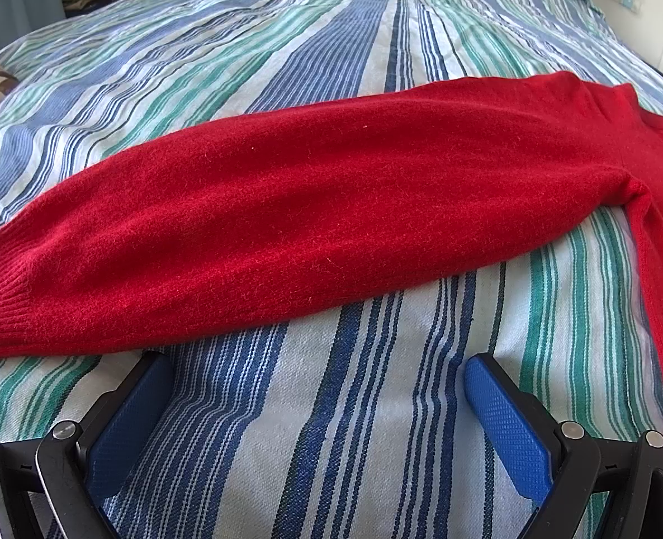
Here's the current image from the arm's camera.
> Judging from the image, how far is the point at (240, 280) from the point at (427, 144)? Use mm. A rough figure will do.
about 99 mm
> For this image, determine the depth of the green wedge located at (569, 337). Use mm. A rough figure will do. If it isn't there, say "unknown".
unknown
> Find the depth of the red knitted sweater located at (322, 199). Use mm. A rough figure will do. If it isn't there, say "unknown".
about 118 mm
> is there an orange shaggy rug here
no
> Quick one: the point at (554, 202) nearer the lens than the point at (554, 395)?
no
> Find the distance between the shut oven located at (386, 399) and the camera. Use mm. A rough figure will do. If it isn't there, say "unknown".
unknown
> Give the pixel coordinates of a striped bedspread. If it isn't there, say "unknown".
(322, 445)
